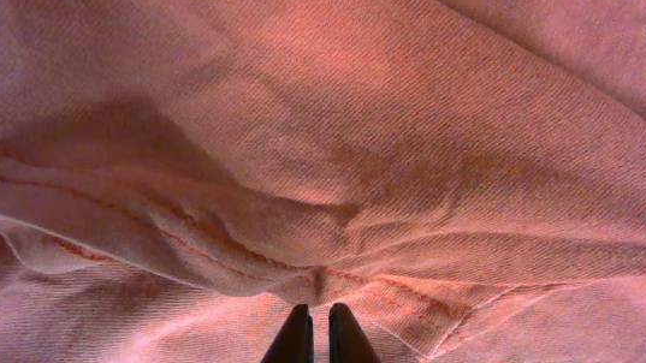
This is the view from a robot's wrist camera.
As far as I can tell, the cloth seen at <359, 149> is 9.4 centimeters from the camera.
From the viewpoint of this photo, the spot at <267, 272> is 9.7 centimeters away.
The distance from the camera to the spot at <437, 253> is 10.2 centimeters.
The spot at <475, 71> lies at roughly 9.1 centimeters from the camera.
